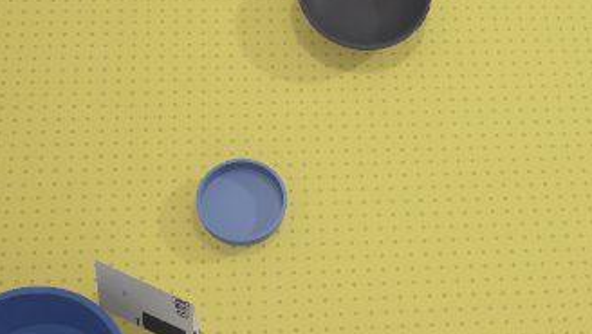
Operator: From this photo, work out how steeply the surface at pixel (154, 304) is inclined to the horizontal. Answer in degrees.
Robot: ~77°
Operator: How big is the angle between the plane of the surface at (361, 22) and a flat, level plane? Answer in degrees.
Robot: ~0°
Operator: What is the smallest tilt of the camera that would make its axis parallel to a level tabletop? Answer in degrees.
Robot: ~64°
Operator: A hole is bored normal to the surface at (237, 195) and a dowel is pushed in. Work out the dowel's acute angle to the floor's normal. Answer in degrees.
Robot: ~0°
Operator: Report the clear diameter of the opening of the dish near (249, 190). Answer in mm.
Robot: ~59 mm
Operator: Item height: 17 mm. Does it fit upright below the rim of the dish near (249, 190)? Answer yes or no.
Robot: no
